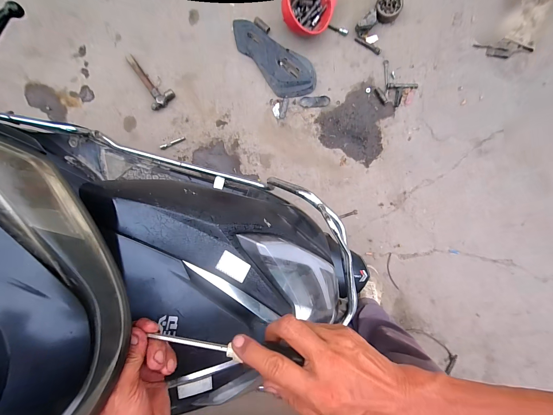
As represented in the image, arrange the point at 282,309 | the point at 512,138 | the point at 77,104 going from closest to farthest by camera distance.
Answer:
the point at 282,309
the point at 512,138
the point at 77,104

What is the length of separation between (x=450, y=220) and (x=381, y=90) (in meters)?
0.625

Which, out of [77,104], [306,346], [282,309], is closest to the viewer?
[306,346]

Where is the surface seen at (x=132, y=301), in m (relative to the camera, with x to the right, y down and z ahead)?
(-0.177, 0.115, 0.321)

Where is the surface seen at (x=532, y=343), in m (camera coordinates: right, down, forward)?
(1.096, 0.581, 1.116)

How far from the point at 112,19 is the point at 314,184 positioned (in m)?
1.198

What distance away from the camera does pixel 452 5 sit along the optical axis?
104.8cm

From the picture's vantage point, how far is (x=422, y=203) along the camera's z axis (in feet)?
3.640

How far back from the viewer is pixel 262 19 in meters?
1.132

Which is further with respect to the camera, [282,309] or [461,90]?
[461,90]

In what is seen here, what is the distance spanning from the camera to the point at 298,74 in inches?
42.88

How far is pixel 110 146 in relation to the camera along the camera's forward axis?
33.72 inches

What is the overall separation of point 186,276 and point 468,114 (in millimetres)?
1244

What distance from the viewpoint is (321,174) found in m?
1.152

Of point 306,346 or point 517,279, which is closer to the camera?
point 306,346

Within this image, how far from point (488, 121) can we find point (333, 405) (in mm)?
1288

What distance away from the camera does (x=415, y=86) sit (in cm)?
108.4

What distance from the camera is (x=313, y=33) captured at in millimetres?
1069

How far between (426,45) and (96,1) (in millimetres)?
1471

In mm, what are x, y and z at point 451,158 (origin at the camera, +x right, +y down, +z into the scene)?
(731, -207, 1091)

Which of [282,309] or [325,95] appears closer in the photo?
[282,309]

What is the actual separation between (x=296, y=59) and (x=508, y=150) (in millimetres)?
946

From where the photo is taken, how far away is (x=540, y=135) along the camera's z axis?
1.040 m
